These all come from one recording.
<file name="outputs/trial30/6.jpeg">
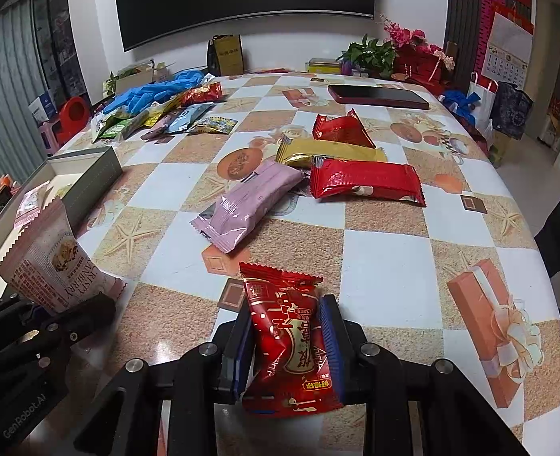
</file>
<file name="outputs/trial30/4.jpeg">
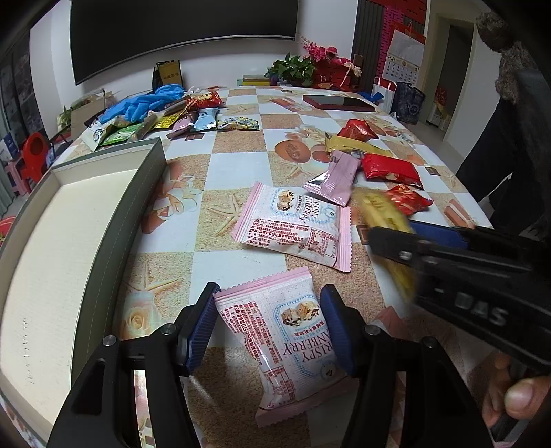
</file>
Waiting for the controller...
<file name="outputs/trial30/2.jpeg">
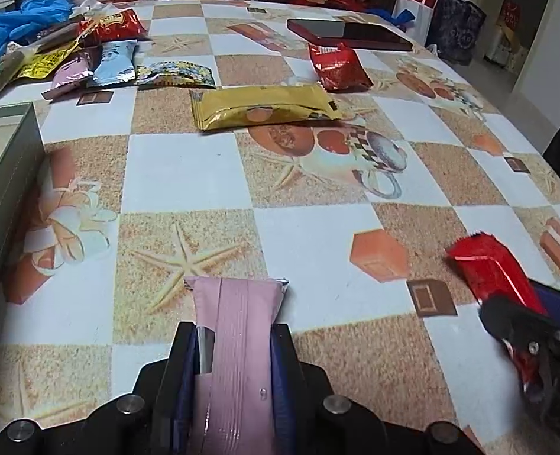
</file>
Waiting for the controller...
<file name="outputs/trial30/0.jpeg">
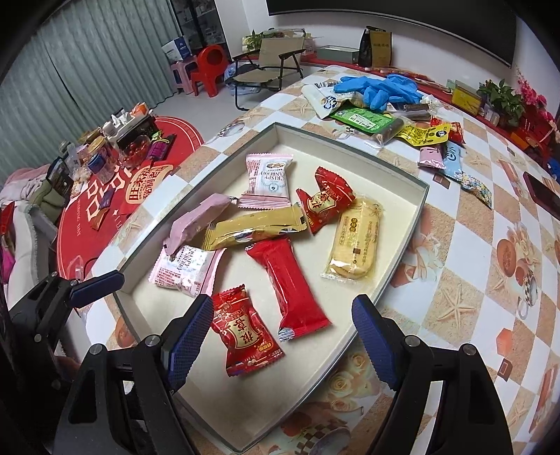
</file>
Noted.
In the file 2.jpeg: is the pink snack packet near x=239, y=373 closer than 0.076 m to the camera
no
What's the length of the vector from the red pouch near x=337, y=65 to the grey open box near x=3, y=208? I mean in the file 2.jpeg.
In the real scene, the red pouch near x=337, y=65 and the grey open box near x=3, y=208 are separated by 0.228 m, point to point.
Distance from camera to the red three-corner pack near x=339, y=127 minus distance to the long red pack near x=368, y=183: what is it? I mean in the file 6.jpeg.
From the camera, the red three-corner pack near x=339, y=127 is more distant than the long red pack near x=368, y=183 by 0.034 m.
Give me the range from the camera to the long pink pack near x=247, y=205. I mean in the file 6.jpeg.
The long pink pack near x=247, y=205 appears at a camera distance of 0.144 m.
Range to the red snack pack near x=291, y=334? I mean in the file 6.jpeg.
Seen from the camera, the red snack pack near x=291, y=334 lies at a depth of 0.089 m.
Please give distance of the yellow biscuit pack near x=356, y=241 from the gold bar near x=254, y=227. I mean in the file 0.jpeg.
The yellow biscuit pack near x=356, y=241 and the gold bar near x=254, y=227 sit about 0.081 m from each other.
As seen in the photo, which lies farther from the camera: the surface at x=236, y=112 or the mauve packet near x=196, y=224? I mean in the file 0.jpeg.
Seen from the camera, of the surface at x=236, y=112 and the mauve packet near x=196, y=224 the further one is the surface at x=236, y=112.
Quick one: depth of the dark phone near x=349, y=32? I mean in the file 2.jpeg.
The dark phone near x=349, y=32 appears at a camera distance of 0.355 m.
